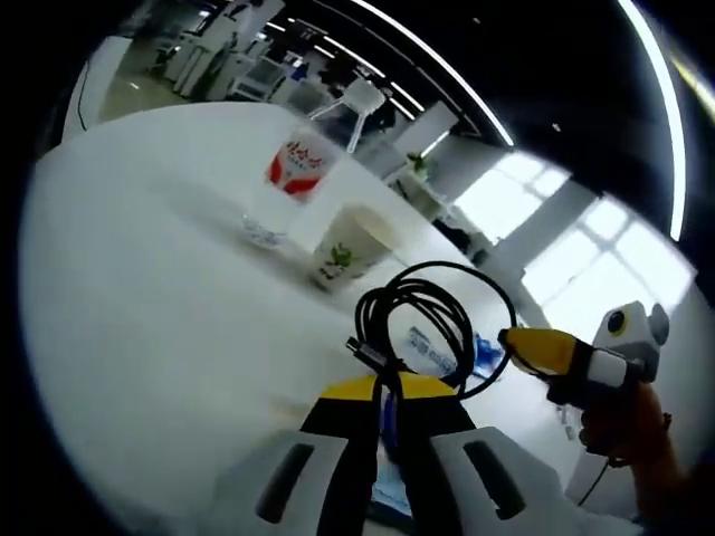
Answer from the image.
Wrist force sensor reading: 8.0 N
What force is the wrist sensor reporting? 8.0 N
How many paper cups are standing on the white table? There is one paper cup on the table.
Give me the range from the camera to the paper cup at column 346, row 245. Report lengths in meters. around 0.21 m
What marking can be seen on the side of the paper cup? It has a green leaf-like design printed on it.
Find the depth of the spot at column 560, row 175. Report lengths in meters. around 2.59 m
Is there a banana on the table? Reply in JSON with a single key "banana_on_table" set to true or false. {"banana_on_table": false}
